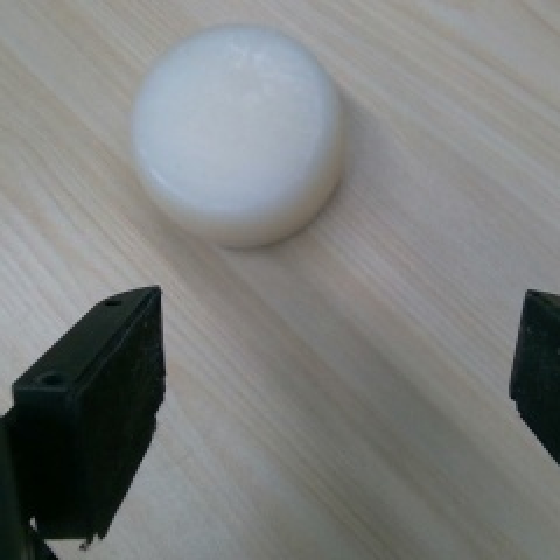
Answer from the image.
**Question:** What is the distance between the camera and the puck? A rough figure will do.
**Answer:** Around 144 mm.

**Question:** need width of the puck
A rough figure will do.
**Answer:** Around 65 mm.

